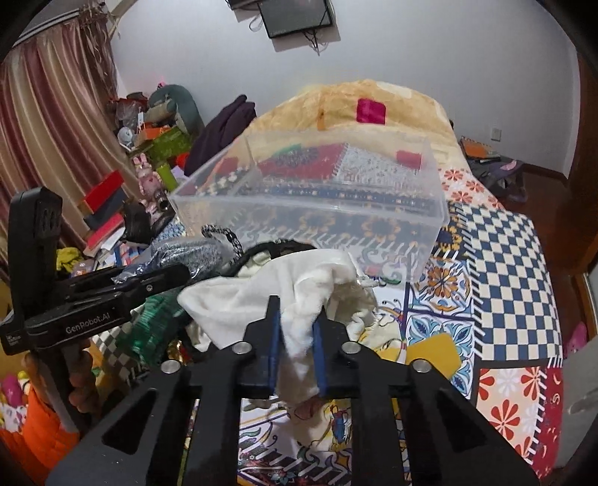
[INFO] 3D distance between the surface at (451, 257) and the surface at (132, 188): 200 centimetres
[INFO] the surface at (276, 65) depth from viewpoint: 114 centimetres
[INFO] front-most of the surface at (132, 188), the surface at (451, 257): the surface at (451, 257)
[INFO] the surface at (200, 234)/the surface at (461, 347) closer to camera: the surface at (461, 347)
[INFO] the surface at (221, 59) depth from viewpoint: 115 centimetres
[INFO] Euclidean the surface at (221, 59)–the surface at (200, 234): 162 centimetres
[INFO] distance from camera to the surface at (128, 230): 65 centimetres
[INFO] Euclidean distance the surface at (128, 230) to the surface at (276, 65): 130 centimetres
